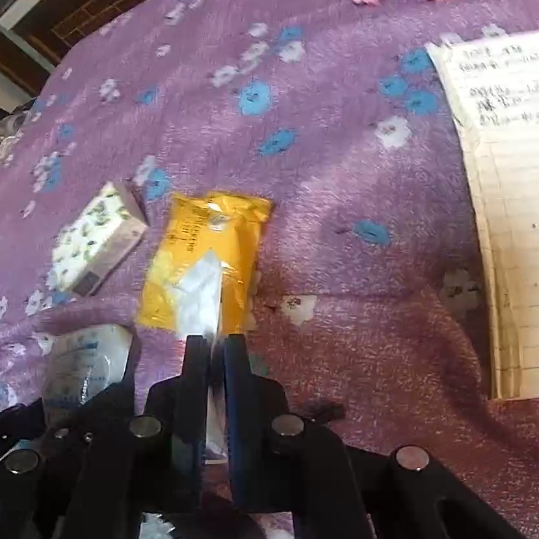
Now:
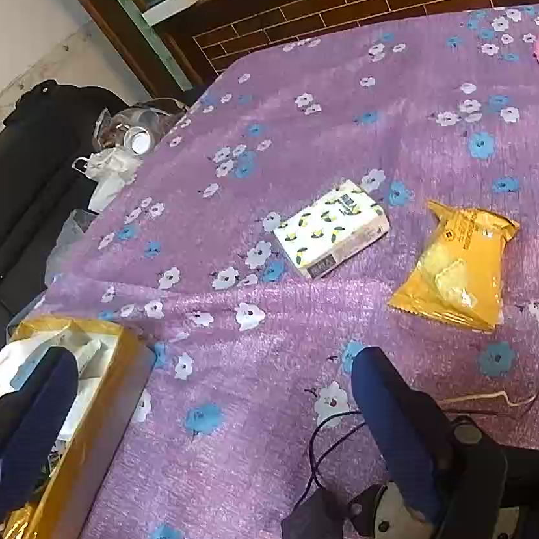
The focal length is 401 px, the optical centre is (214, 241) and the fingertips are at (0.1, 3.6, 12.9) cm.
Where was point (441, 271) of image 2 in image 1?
[167, 281]
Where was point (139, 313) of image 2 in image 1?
out of view
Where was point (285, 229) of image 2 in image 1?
[59, 249]
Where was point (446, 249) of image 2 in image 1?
[169, 255]
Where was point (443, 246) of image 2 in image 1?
[166, 251]
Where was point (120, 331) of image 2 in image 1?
out of view
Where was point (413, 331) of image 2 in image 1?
[161, 347]
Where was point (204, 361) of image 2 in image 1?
[21, 390]
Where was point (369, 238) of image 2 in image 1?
[127, 244]
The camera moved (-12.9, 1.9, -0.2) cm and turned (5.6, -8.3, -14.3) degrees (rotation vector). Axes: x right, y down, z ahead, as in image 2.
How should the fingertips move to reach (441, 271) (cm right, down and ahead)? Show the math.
In image 1: (167, 281)
Lens distortion: too large to triangulate
Depth ≈ 19.9 cm
Right of the camera ≈ 12.8 cm
Down from the camera ≈ 1.7 cm
Offset = (right, down, depth) - fingertips = (12.8, 1.7, 19.9) - (0.1, 3.6, 12.9) = (12.7, -1.9, 7.0) cm
Between the fingers? no
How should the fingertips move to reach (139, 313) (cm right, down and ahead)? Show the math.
In image 1: out of view, so can't triangulate
Depth ≈ 32.0 cm
Right of the camera ≈ -6.2 cm
Down from the camera ≈ 5.9 cm
Offset = (right, down, depth) - fingertips = (-6.2, 5.9, 32.0) - (0.1, 3.6, 12.9) = (-6.3, 2.3, 19.1) cm
Between the fingers? no
